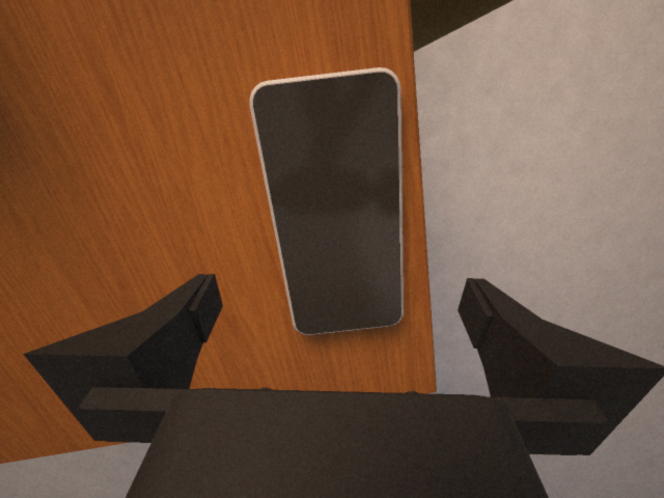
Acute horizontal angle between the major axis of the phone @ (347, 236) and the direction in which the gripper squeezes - 84 degrees
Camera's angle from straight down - 25 degrees
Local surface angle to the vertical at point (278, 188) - 90 degrees
